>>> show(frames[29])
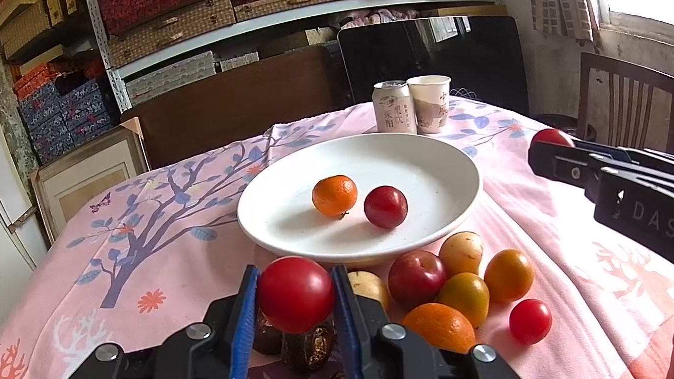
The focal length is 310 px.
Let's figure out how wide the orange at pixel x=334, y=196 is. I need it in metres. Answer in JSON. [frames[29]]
{"answer_m": 0.044}
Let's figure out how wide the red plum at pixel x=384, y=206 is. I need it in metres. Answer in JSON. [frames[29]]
{"answer_m": 0.039}
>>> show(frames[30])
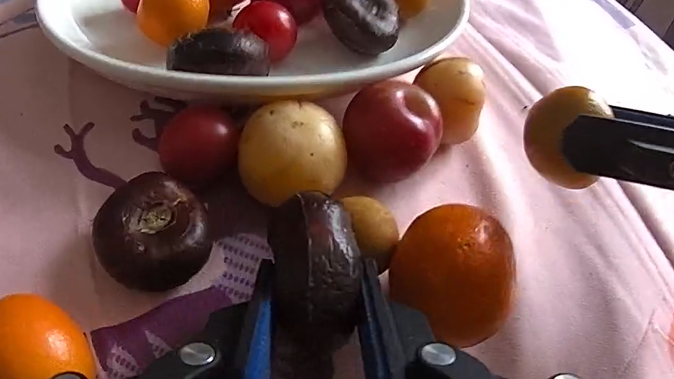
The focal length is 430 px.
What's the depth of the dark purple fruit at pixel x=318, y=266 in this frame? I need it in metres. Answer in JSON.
{"answer_m": 0.106}
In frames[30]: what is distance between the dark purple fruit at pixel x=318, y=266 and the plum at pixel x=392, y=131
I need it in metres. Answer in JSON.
{"answer_m": 0.069}
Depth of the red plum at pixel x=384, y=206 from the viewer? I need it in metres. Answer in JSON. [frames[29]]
{"answer_m": 0.253}
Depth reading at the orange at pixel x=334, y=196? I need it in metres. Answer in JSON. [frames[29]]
{"answer_m": 0.288}
